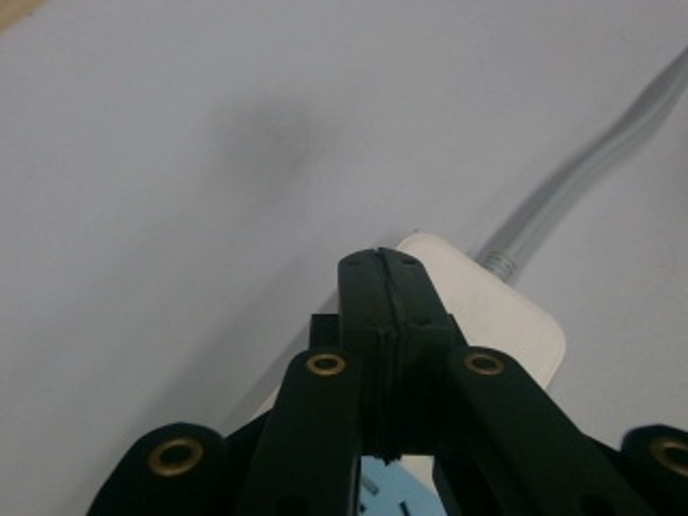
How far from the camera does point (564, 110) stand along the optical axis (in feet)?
0.821

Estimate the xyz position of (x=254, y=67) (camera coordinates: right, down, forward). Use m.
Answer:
(-0.048, -0.102, 0.248)

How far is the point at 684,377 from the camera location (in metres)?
0.195

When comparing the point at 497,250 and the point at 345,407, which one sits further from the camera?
the point at 497,250

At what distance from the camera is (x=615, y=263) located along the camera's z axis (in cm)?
21.4

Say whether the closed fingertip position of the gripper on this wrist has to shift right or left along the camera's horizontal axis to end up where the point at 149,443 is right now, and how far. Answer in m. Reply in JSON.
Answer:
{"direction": "left", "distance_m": 0.031}

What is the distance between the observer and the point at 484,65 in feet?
0.853

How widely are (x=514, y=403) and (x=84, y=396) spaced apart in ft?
0.552

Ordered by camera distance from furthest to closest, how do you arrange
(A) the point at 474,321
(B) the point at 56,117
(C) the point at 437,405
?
(B) the point at 56,117
(A) the point at 474,321
(C) the point at 437,405

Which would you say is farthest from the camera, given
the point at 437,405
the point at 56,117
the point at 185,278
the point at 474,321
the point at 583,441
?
the point at 56,117

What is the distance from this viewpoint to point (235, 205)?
0.699ft

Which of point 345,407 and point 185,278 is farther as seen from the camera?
point 185,278

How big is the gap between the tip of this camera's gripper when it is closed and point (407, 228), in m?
0.105

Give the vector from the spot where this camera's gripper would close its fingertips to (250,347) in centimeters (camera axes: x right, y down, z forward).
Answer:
(-4.5, 2.8, 7.4)

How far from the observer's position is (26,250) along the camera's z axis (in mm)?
196

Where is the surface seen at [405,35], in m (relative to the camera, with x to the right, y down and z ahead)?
(0.035, -0.126, 0.265)

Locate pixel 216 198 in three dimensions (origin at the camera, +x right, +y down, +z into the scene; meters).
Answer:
(-0.059, -0.027, 0.214)

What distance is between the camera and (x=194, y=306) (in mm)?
192

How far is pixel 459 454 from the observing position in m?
0.070

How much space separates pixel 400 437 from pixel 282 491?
0.121ft

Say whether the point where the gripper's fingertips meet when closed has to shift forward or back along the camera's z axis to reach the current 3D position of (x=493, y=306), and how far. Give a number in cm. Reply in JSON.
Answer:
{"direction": "forward", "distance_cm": 5.6}

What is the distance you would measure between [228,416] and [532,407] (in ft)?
0.455

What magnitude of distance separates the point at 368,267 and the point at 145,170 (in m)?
0.157

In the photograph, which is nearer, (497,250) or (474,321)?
(474,321)

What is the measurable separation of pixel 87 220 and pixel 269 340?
9.9cm

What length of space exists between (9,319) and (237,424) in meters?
0.103

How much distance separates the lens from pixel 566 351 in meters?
0.196
